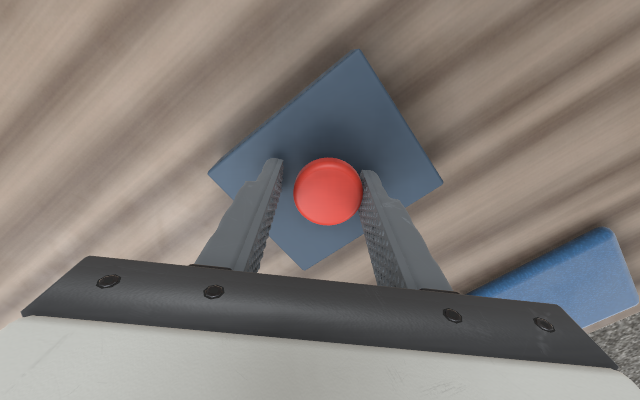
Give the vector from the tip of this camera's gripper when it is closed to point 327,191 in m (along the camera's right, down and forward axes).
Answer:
(0.004, 0.008, -0.027)

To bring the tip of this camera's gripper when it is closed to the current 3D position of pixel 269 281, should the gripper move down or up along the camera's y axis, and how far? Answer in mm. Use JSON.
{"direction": "down", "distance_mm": 35}

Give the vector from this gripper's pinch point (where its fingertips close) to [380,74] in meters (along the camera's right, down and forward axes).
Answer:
(0.043, -0.076, 0.005)

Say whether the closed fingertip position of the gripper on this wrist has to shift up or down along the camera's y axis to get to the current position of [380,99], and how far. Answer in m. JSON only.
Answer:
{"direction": "up", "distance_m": 0.050}

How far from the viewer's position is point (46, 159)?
0.238 m

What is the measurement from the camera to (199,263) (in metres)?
0.094

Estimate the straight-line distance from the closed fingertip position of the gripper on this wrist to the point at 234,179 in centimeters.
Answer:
6.1

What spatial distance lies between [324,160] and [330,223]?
41 mm

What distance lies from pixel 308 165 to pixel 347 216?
1.61 inches

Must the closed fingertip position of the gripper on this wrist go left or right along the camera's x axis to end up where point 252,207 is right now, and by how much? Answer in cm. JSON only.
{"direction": "left", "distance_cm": 3.0}

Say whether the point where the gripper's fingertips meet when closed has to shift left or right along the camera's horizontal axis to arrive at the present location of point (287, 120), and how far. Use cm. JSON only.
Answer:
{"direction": "left", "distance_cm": 2.1}

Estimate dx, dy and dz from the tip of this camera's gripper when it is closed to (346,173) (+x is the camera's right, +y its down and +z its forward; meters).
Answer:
(0.015, -0.002, -0.031)

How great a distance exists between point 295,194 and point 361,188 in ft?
0.134

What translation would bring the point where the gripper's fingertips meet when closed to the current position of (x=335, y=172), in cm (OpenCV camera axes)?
(0.9, -0.3, -3.2)

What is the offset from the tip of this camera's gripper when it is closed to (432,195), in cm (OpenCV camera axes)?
(9.6, 1.0, 4.7)

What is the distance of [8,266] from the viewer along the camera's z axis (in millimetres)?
283

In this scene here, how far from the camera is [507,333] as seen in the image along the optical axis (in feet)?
0.232

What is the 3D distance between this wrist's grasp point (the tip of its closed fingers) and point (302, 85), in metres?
0.071

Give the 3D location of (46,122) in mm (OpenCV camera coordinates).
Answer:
(-208, -59, 225)

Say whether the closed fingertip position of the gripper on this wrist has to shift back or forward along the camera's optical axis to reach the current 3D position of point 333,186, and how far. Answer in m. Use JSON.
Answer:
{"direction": "back", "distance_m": 0.028}
